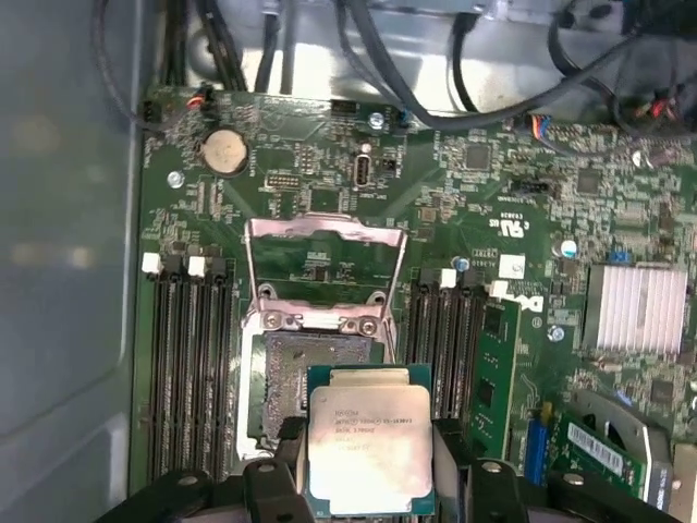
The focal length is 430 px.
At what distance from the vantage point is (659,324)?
0.213 m

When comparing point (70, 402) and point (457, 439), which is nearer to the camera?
point (457, 439)

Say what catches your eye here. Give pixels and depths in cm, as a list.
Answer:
- cpu cover (328, 226): 20.9 cm
- green motherboard (328, 175): 21.1 cm

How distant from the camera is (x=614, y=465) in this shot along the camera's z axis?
0.540 ft

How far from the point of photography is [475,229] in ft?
0.708

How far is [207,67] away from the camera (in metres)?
0.220

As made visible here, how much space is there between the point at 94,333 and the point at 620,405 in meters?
0.217

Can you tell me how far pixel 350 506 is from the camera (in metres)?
0.149

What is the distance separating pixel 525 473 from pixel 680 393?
0.093m

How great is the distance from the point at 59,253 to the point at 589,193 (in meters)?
0.237

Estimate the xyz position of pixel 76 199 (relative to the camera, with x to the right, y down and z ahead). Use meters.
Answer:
(-0.100, -0.025, 0.160)

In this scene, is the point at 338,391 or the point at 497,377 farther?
the point at 497,377

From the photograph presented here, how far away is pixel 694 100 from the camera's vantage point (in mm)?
215

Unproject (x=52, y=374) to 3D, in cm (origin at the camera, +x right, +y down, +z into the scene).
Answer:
(-10.4, 3.8, 15.2)

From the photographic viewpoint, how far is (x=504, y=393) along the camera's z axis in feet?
0.621

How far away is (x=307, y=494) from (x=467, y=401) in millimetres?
100

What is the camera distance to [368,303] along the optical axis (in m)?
0.214

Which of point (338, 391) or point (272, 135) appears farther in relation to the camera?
point (272, 135)
